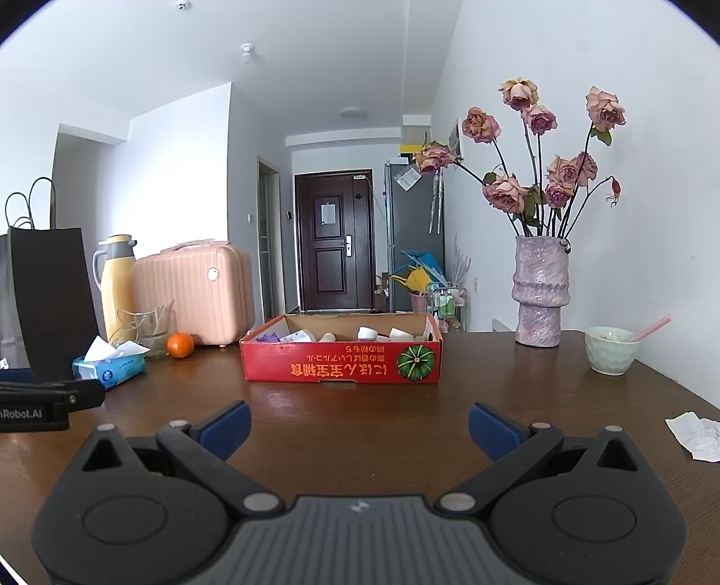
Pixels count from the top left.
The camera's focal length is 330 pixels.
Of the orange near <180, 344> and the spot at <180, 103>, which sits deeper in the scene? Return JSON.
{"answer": "spot at <180, 103>"}
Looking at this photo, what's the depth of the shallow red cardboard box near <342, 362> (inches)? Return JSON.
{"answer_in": 20.5}
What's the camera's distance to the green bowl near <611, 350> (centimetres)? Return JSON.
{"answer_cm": 45.6}
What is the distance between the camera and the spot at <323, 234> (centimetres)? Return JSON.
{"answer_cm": 489.4}
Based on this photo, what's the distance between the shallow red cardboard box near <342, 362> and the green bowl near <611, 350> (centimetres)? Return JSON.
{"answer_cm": 46.1}
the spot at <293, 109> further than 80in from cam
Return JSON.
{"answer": true}
